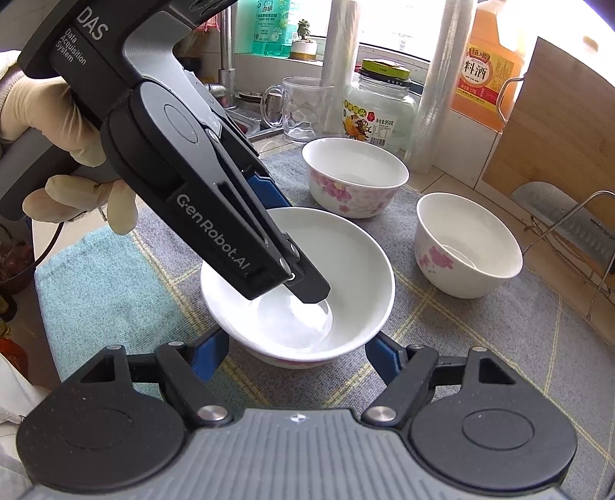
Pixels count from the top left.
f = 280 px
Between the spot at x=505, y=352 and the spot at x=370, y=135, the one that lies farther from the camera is the spot at x=370, y=135.
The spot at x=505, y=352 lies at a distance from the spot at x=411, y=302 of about 0.102 m.
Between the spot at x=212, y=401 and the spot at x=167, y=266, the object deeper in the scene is the spot at x=167, y=266.
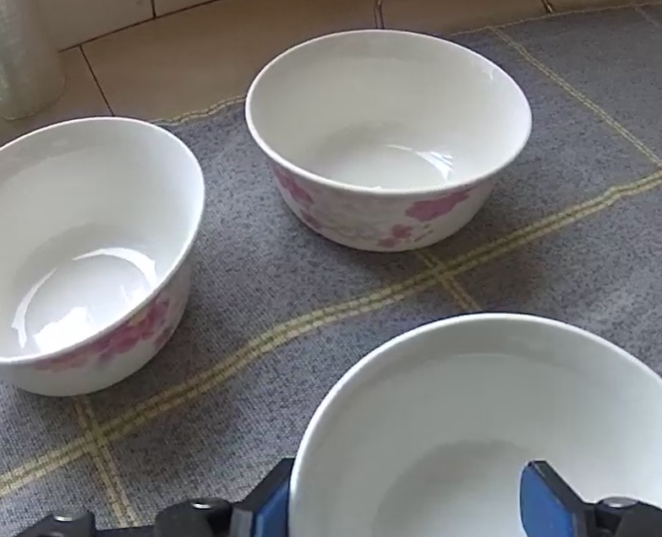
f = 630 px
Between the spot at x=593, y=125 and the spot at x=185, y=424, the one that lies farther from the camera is the spot at x=593, y=125.
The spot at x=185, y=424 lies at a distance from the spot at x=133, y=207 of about 0.088 m.
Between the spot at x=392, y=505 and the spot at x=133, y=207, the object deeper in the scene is the spot at x=133, y=207.
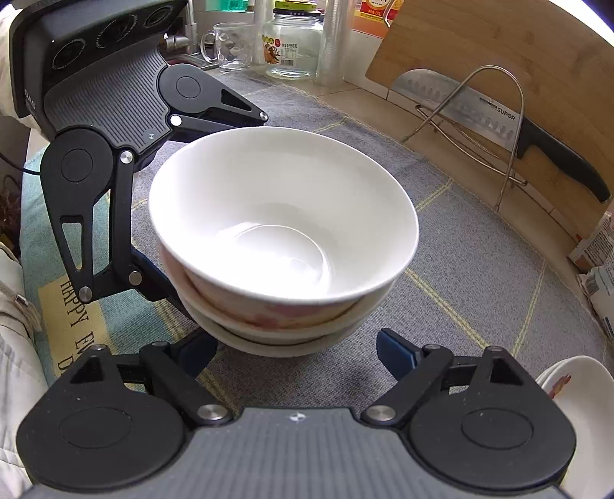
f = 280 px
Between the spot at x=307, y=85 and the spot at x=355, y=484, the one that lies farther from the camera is the spot at x=307, y=85.
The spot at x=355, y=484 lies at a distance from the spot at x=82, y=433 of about 0.052 m.
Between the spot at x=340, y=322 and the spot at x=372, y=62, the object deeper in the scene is the spot at x=372, y=62.
